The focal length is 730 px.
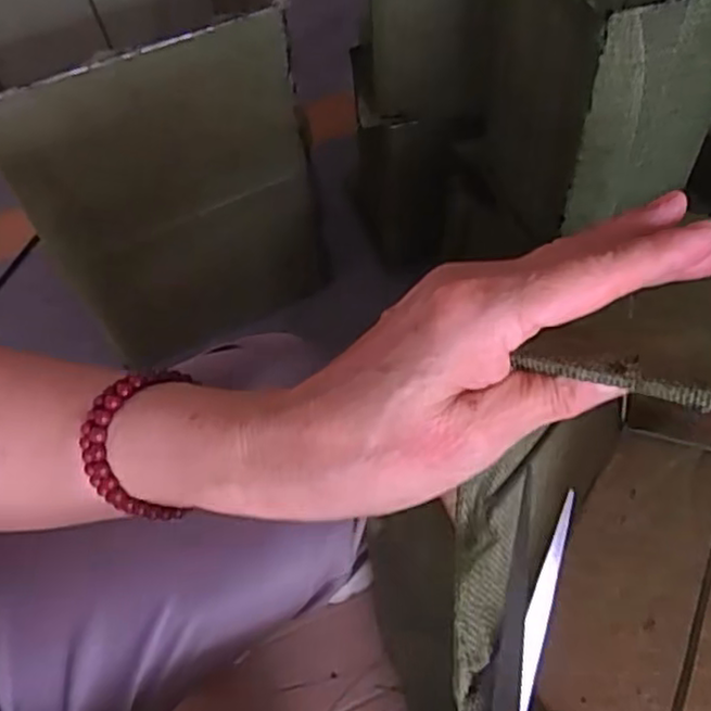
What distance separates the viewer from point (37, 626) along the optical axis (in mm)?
367

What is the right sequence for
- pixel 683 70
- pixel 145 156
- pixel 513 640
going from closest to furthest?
pixel 513 640 < pixel 683 70 < pixel 145 156

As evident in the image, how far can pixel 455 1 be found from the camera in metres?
0.623

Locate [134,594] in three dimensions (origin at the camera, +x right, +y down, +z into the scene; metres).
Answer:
(-0.099, 0.106, 0.352)

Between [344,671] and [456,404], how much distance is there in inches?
22.53

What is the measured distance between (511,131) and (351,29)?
502 mm

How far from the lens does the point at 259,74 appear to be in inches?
25.32

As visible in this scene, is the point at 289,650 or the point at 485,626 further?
the point at 289,650

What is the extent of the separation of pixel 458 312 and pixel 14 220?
0.976 metres

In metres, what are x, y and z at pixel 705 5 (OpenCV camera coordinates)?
(0.232, -0.231, 0.453)

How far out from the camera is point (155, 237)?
76.1 centimetres

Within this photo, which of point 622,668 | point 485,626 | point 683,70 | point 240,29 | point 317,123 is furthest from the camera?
point 317,123

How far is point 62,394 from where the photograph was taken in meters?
0.292

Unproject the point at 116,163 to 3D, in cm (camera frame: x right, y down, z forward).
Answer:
(-22.3, -18.1, 67.9)

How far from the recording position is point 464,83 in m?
0.701

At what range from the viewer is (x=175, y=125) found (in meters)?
0.667

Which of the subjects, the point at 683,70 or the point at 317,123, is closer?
the point at 683,70

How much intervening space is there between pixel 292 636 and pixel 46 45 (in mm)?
674

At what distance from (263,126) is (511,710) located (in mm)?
596

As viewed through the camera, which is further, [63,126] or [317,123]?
[317,123]

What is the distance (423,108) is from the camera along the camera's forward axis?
73.2cm

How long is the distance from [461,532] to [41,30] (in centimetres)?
76.3

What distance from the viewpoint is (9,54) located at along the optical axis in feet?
2.590
